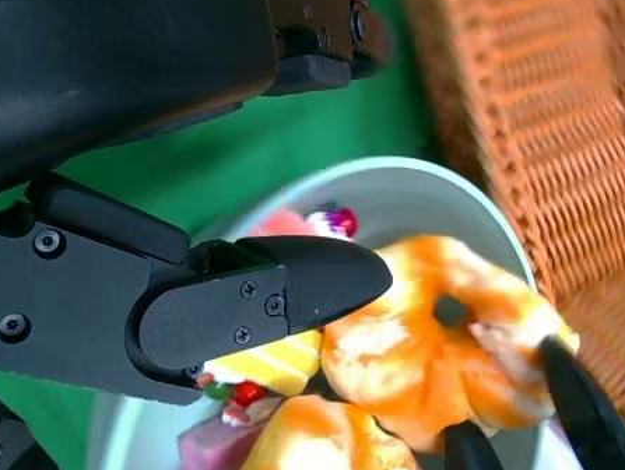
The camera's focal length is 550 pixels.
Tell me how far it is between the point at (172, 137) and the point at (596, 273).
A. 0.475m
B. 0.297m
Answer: B
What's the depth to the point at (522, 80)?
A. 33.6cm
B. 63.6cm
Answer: A
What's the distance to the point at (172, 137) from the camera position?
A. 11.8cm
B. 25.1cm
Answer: B
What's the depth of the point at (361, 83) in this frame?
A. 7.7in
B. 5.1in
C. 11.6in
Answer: C
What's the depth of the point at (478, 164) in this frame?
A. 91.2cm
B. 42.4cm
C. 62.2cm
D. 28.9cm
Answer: D
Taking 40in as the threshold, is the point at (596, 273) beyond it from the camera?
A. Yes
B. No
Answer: B
